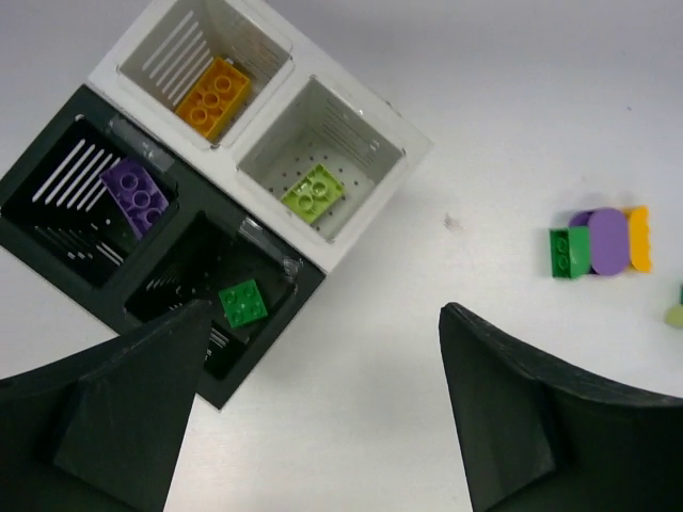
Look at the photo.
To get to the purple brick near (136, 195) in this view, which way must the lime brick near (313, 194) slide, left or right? Left.
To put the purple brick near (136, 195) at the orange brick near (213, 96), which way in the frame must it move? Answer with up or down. Up.
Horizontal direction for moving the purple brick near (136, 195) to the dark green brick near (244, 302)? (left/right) Right.
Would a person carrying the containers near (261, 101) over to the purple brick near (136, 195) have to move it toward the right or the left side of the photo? Left.
